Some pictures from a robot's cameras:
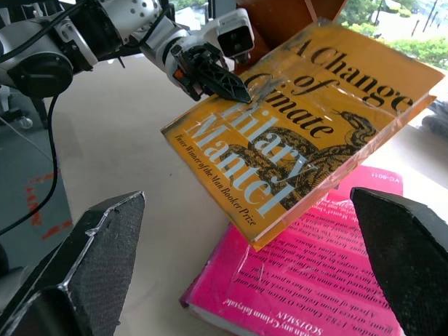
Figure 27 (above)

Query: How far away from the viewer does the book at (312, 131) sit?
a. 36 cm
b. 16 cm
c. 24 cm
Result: c
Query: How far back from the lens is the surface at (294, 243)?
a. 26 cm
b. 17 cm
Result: a
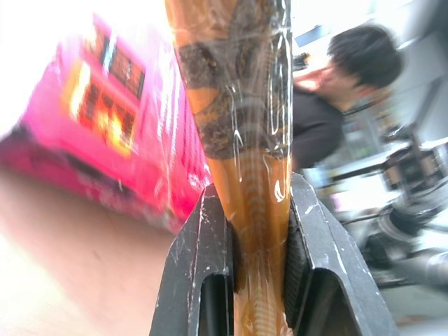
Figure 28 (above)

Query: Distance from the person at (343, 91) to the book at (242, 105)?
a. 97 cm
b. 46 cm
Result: a
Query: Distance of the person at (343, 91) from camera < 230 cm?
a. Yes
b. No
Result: a
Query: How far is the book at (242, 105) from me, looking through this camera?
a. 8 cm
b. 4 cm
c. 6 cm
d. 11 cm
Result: c
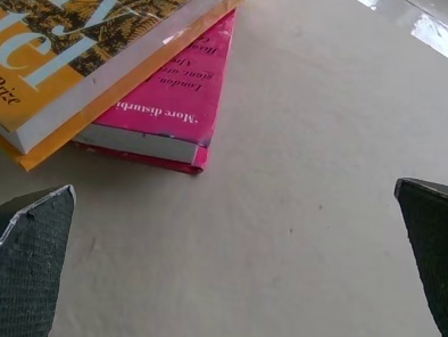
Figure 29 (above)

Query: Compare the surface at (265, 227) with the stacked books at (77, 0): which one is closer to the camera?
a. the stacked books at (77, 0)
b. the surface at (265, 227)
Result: a
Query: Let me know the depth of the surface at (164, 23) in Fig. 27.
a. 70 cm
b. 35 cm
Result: b
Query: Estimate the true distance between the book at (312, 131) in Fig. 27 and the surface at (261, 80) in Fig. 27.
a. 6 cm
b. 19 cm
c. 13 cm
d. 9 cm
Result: d
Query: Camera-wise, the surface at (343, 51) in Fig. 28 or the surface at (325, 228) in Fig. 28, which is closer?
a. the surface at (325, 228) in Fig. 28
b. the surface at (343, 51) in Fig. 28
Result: a
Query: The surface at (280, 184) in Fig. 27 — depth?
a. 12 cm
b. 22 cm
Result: b
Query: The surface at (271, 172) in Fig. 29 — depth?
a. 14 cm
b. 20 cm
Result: b
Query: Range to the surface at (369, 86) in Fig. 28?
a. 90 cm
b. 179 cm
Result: a
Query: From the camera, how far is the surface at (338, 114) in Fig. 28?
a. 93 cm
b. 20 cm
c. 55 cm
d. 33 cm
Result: a
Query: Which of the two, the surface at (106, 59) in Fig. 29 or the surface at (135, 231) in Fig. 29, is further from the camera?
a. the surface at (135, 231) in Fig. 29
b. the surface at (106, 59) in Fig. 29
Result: a
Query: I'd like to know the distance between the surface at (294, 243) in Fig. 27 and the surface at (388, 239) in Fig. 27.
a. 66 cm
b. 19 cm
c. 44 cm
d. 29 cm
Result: b
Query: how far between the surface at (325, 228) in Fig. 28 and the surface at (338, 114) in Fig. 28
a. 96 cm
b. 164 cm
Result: a
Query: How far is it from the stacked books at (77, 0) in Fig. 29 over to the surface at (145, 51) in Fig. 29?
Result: 3 cm
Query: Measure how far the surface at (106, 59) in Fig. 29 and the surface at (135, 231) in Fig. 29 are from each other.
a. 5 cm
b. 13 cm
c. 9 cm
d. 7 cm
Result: d
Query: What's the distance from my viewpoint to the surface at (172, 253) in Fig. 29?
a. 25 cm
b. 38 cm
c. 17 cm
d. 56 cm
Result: c
